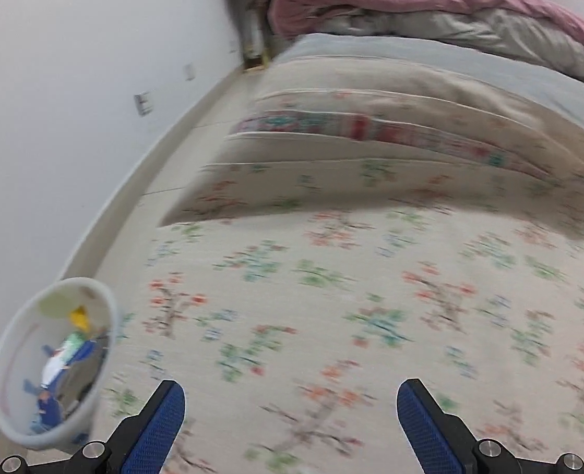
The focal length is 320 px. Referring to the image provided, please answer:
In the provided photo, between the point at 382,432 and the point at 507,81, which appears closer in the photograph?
the point at 382,432

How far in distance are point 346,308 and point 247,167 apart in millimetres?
150

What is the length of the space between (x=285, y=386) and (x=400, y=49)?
62.4 cm

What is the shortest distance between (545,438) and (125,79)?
128.7 centimetres

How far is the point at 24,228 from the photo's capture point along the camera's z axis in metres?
0.543

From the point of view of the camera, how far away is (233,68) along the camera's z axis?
213.6cm

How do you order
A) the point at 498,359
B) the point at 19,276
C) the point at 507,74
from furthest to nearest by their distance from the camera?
the point at 19,276, the point at 507,74, the point at 498,359

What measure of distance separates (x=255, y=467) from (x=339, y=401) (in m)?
0.061

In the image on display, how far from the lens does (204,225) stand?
29.7 cm

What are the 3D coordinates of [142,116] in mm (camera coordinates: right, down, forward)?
(-542, -470, 1048)

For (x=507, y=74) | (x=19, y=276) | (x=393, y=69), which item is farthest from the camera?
(x=19, y=276)

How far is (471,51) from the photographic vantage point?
2.301 ft

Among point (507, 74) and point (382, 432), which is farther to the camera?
point (507, 74)

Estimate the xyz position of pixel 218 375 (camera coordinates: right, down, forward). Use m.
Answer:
(-0.047, 0.086, 0.185)

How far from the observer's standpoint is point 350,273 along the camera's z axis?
237 millimetres

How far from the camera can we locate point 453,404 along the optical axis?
152 mm

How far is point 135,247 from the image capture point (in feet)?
2.698

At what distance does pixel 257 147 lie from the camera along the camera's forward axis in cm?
27.3

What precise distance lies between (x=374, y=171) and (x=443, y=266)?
0.336ft

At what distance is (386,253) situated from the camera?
247 millimetres

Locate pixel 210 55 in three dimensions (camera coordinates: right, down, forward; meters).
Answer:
(-0.483, -1.138, 1.705)

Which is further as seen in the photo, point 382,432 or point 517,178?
point 517,178

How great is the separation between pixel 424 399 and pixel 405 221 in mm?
205
